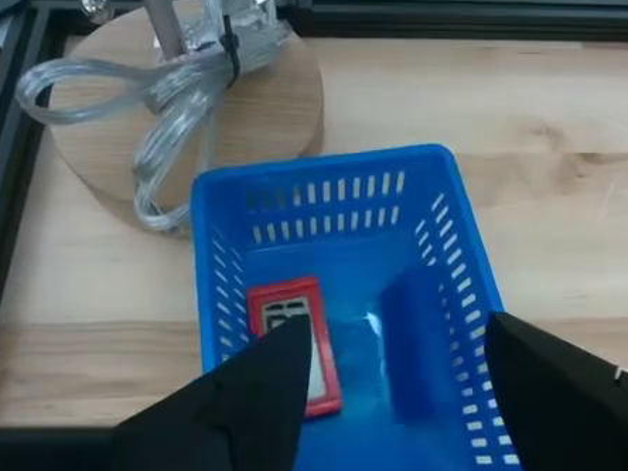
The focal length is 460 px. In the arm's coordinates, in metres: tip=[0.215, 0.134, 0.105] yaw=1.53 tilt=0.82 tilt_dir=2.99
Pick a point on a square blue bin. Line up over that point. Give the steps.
Square blue bin: pixel (354, 219)
Going straight down, the gripper lands at: (356, 405)
Error right in the picture ≈ -0.003 m
Error up in the picture ≈ 0.088 m
Picture right, in the arm's axes = (cos(yaw), sin(yaw)) = (cos(1.53), sin(1.53)) = (0.041, 0.999)
Picture up, in the arm's axes = (-sin(yaw), cos(yaw)) = (-0.999, 0.041)
Move = error right · picture right + error up · picture up = -0.003 · (0.041, 0.999) + 0.088 · (-0.999, 0.041) = (-0.088, 0.001) m
New position = tip + move = (0.215, 0.134) + (-0.088, 0.001) = (0.127, 0.135) m
Length of the move = √((-0.088)² + 0.001²) = 0.088 m
Lined up before the move (within 0.02 m)? 0.088 ≥ 0.02, so no
